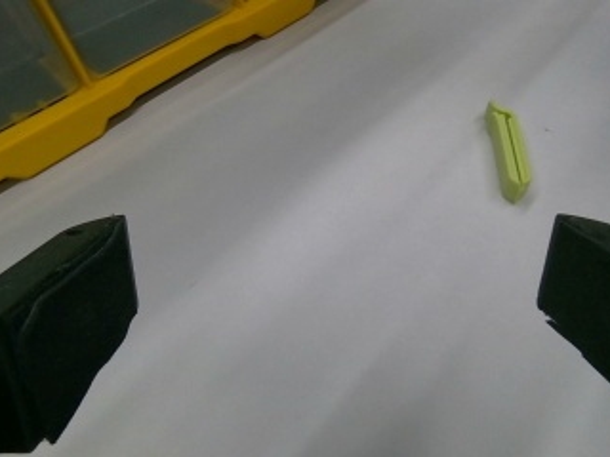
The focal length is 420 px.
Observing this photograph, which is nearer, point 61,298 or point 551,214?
point 61,298

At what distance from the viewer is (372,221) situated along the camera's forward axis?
20.0 centimetres

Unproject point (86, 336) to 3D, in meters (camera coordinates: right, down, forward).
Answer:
(-0.039, 0.019, 0.075)

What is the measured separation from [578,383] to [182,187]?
0.199 metres

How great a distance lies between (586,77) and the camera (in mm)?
255

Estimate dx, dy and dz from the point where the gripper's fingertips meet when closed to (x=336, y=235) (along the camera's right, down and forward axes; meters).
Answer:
(0.004, 0.001, 0.085)

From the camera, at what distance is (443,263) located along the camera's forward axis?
0.597 feet

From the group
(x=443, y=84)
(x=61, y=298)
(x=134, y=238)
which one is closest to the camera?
(x=61, y=298)

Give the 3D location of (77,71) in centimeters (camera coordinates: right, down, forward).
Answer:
(-13.2, -9.1, 23.9)

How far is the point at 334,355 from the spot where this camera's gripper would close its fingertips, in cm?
6.9

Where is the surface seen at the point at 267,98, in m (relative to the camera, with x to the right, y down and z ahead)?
(-0.024, -0.085, 0.269)

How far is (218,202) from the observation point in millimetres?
216

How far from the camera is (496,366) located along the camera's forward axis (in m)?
0.153

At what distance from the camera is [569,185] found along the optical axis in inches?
8.00

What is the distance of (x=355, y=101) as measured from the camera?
259 mm

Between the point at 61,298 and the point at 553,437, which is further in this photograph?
the point at 553,437

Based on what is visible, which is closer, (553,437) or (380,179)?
(553,437)

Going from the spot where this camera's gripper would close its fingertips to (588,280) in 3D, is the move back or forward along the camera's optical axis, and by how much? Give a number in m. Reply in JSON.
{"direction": "back", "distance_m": 0.036}

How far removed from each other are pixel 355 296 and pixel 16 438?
0.432ft

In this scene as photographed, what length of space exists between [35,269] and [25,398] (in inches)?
0.81

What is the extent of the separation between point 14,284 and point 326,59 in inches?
10.51

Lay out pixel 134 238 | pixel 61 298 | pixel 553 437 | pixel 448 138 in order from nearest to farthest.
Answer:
pixel 61 298, pixel 553 437, pixel 134 238, pixel 448 138

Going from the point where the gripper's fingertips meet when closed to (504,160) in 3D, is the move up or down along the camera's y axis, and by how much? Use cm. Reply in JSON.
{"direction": "up", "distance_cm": 3.5}

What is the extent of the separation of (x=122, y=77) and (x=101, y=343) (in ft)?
0.729

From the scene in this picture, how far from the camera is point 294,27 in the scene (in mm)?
324

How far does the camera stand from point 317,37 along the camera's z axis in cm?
31.2

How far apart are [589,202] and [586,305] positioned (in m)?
0.148
